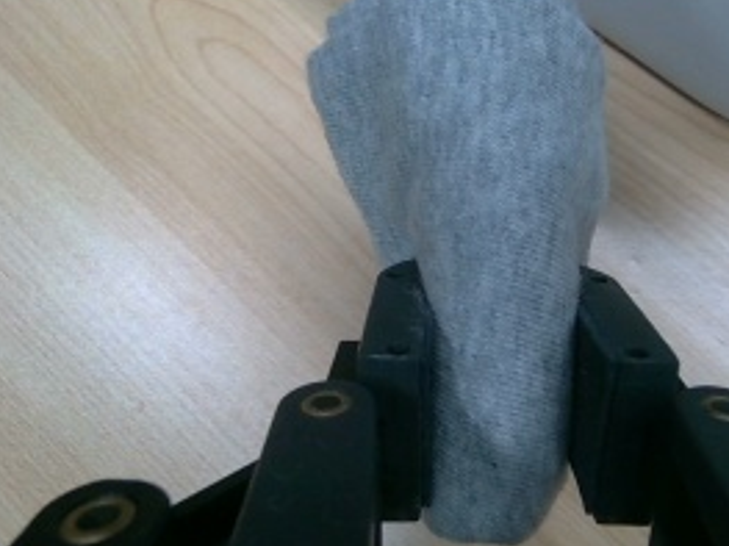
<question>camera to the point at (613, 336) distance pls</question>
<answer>7.5 centimeters.</answer>
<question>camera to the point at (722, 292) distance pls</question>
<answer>15.1 centimeters.</answer>
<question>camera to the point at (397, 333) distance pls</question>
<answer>7.9 centimeters.</answer>
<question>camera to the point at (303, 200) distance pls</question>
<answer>17.5 centimeters.</answer>
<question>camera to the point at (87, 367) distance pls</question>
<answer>17.7 centimeters.</answer>
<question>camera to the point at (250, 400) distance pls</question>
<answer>16.8 centimeters.</answer>
